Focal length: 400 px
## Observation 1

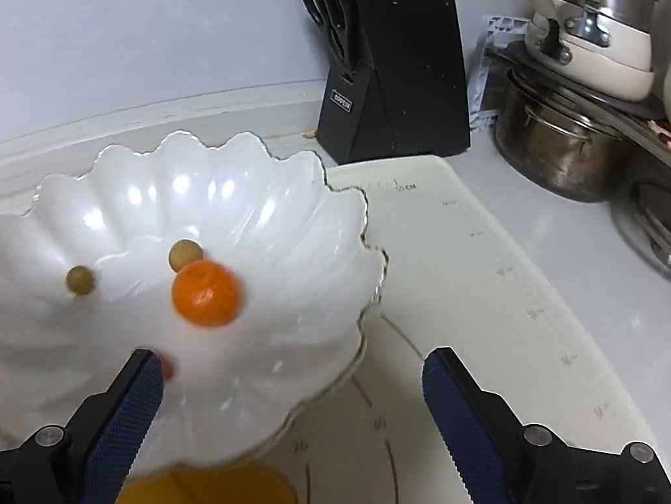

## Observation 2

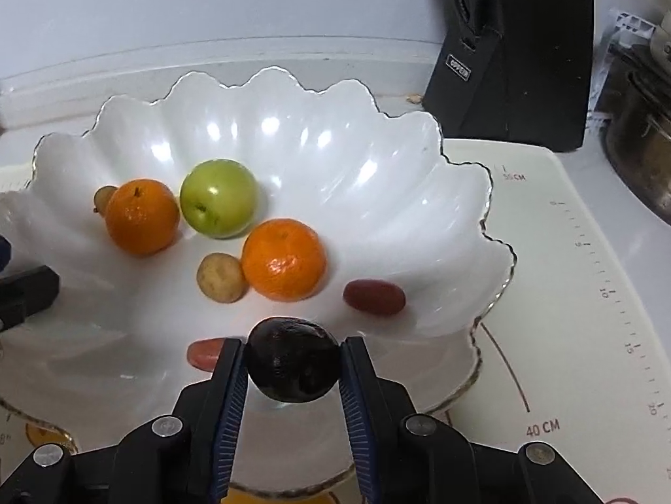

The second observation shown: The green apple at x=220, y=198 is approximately 2.0 in in width.
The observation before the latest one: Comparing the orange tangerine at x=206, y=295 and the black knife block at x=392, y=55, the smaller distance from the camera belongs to the orange tangerine.
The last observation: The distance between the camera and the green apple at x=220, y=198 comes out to 8.9 in.
